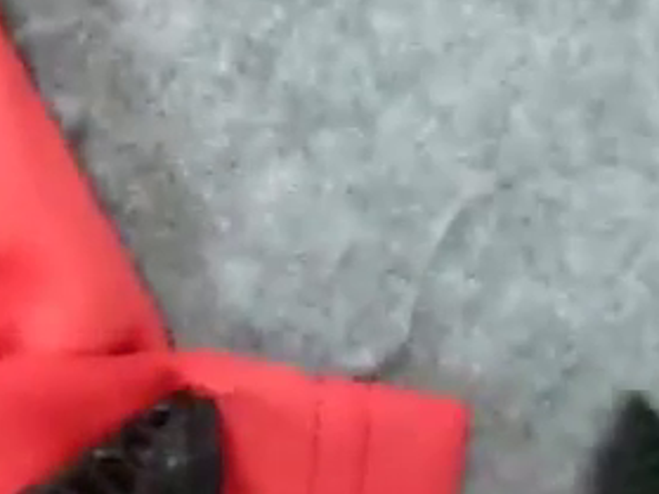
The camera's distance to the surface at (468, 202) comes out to 13.7cm.
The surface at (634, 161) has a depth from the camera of 13.6cm.
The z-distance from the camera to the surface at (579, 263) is 13.7cm.
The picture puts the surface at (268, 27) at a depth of 13.4cm.
